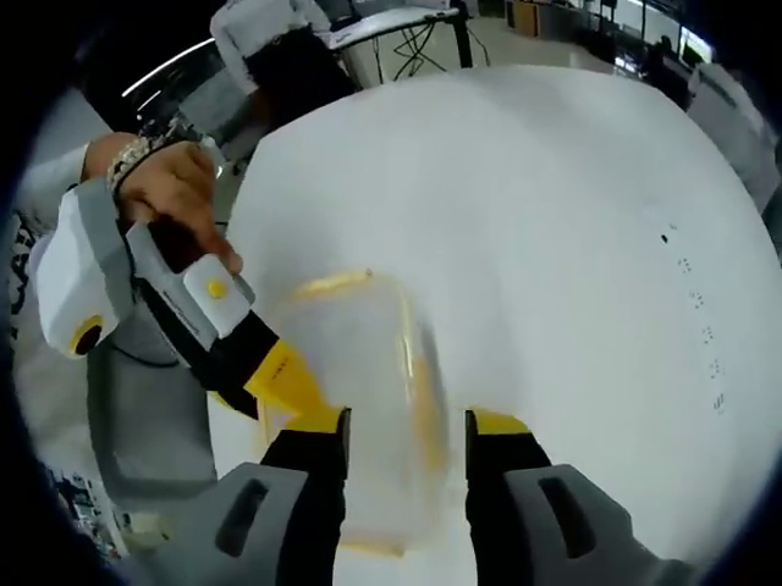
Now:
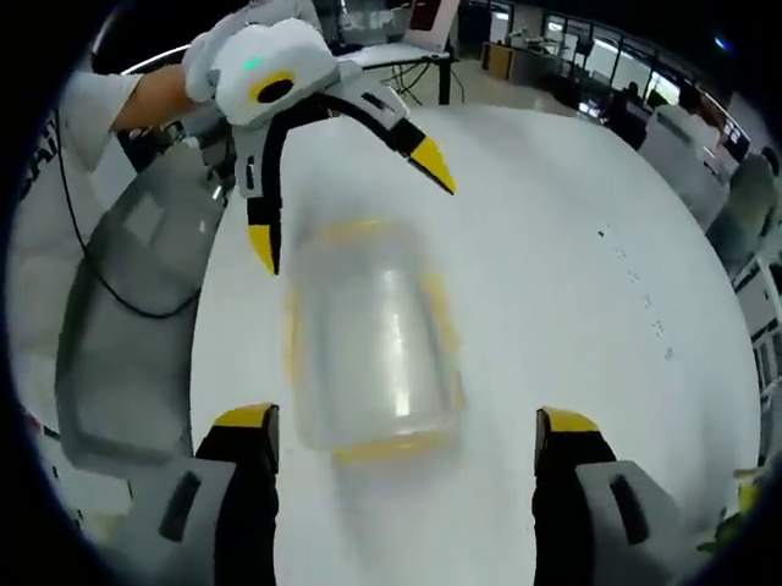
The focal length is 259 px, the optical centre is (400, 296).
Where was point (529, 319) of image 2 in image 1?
[559, 380]
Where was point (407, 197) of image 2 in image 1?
[412, 201]
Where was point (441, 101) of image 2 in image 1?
[463, 65]
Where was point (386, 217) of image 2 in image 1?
[385, 234]
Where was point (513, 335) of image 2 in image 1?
[534, 404]
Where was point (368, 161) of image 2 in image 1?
[368, 154]
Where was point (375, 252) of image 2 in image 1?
[369, 286]
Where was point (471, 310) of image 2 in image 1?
[483, 371]
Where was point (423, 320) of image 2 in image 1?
[421, 383]
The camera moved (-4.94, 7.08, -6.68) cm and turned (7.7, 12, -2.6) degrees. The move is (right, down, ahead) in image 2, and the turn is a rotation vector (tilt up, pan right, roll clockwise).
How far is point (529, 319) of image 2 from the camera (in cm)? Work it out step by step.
In image 1: (559, 380)
Lens distortion: too large to triangulate
Depth ≈ 24.5 cm
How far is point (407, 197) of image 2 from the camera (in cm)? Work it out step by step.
In image 1: (412, 201)
Lens distortion: small
Without the rotation = (412, 201) rotated by (-7.7, -12, 2.6) degrees = (361, 238)
Shift in x = 361 − 407 = -46 px
Pixels from centre = 361 − 400 = -39 px
Depth = (focal length × move right − pixels from centre × move ahead) / shift = (259 × (-4.94) − (-39) × (-6.68)) / (-46) = (-1279.46 − 260.52) / (-46) = -1539.98 / (-46) = 33.5 cm
